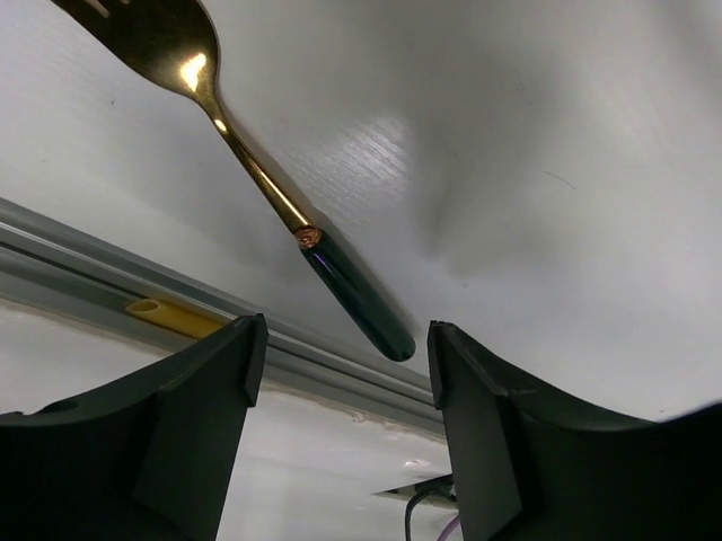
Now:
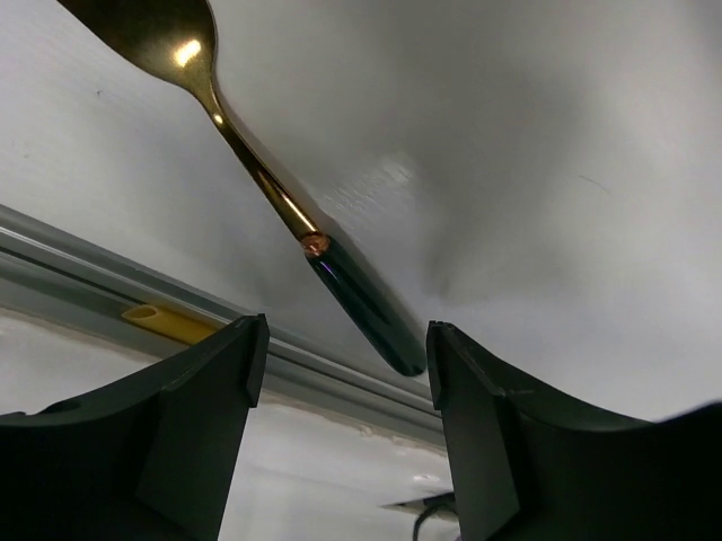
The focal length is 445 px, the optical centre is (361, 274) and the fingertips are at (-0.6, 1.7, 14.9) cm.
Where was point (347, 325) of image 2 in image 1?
[341, 314]
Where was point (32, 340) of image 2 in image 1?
[43, 333]
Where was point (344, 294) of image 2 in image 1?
[337, 285]
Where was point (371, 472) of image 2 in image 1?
[364, 459]
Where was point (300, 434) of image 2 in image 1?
[296, 422]
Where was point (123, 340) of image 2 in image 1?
[129, 333]
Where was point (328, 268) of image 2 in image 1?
[321, 260]
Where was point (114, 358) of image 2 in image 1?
[121, 349]
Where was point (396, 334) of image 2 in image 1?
[386, 323]
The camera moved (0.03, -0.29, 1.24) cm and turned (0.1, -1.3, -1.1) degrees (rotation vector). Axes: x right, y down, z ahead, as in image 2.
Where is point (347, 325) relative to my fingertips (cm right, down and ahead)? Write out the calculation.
In image 1: (341, 314)
Lens distortion: small
Corrected for the turn = (341, 314) rotated by (-0.1, 1.3, 1.1) degrees = (350, 314)
Parallax in y = 314 - 325 = -11 px
Pixels from centre = 314 - 274 = 40 px
Depth = (focal length · move down - pixels from centre · move ahead) / parallax = (445 · (-0.29) - 40 · 1.24) / (-11) = (-129.05 - 49.6) / (-11) = -178.65 / (-11) = 16.2 cm
Right of the camera = (x - centre x) · depth / focal length = (347 - 361) · 16.2 / 445 = -0.5 cm
Down from the camera = (y - centre y) · depth / focal length = (325 - 274) · 16.2 / 445 = 1.9 cm
From the fingertips = (right, down, depth) - fingertips = (-0.5, 1.9, 16.2) - (-0.6, 1.7, 14.9) = (0.1, 0.2, 1.3) cm
Between the fingers? maybe
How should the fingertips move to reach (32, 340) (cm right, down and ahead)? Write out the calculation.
In image 1: (43, 333)
Lens distortion: small
Corrected for the turn = (43, 333) rotated by (-0.1, 1.3, 1.1) degrees = (57, 327)
Parallax in x = 57 - 32 = 25 px
Pixels from centre = 57 - 361 = -304 px
Depth = (focal length · move right - pixels from centre · move ahead) / parallax = (445 · 0.03 - (-304) · 1.24) / 25 = (13.35 - (-376.96)) / 25 = 390.31 / 25 = 15.6 cm
Right of the camera ≈ -11.7 cm
Down from the camera ≈ 2.4 cm
From the fingertips = (right, down, depth) - fingertips = (-11.7, 2.4, 15.6) - (-0.6, 1.7, 14.9) = (-11.1, 0.7, 0.7) cm
Between the fingers? no
